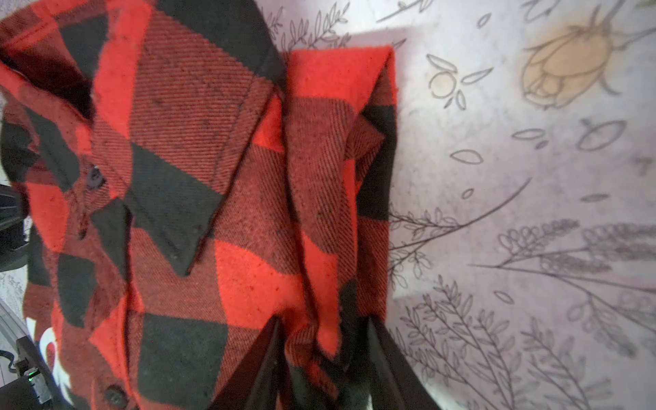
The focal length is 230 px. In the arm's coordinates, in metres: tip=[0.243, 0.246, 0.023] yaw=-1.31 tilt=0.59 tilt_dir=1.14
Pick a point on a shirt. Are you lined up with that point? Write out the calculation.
Shirt: pixel (199, 167)
Spot straight below the gripper: (322, 331)
Offset right in the image ≈ -0.035 m
Offset up in the image ≈ 0.062 m
Image right, in the arm's axes = (cos(yaw), sin(yaw)) = (cos(-1.31), sin(-1.31)) = (0.258, -0.966)
Image up, in the arm's axes = (-sin(yaw), cos(yaw)) = (0.966, 0.258)
Move = offset right × image right + offset up × image up = -0.035 × (0.258, -0.966) + 0.062 × (0.966, 0.258) = (0.051, 0.050) m
Goal = tip + move = (0.243, 0.246) + (0.051, 0.050) = (0.294, 0.296) m
Distance to move = √(0.051² + 0.050²) = 0.071 m
Lined up (within 0.02 m)? 0.071 ≥ 0.02, so no
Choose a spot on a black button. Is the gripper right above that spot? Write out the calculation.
Black button: pixel (114, 396)
Spot straight below the gripper: (322, 331)
Offset right in the image ≈ -0.106 m
Offset up in the image ≈ -0.047 m
Image right, in the arm's axes = (cos(yaw), sin(yaw)) = (cos(-1.31), sin(-1.31)) = (0.258, -0.966)
Image up, in the arm's axes = (-sin(yaw), cos(yaw)) = (0.966, 0.258)
Move = offset right × image right + offset up × image up = -0.106 × (0.258, -0.966) + (-0.047) × (0.966, 0.258) = (-0.073, 0.090) m
Goal = tip + move = (0.243, 0.246) + (-0.073, 0.090) = (0.170, 0.336) m
Distance to move = √((-0.073)² + 0.090²) = 0.116 m
Lined up (within 0.02 m)? 0.116 ≥ 0.02, so no
